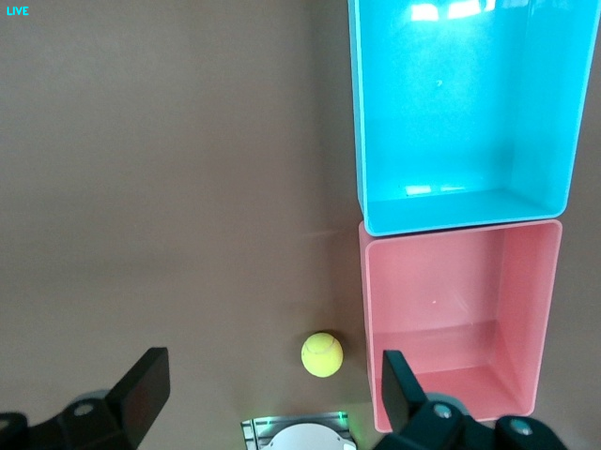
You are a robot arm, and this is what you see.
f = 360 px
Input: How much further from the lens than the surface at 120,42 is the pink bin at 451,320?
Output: 15.2 cm.
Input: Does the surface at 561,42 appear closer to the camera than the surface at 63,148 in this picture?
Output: Yes.
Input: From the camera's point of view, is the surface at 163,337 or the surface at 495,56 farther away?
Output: The surface at 163,337.
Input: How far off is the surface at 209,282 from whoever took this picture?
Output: 55.3 cm.
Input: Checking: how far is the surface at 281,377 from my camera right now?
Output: 62.2 cm.
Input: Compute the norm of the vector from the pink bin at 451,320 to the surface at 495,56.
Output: 39.2 cm.
